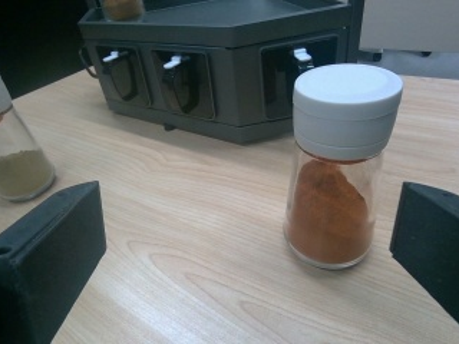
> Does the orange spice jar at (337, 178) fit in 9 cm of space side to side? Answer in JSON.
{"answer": true}
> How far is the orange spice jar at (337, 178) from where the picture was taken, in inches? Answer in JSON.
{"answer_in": 7.0}
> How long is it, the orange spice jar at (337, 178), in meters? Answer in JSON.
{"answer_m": 0.133}
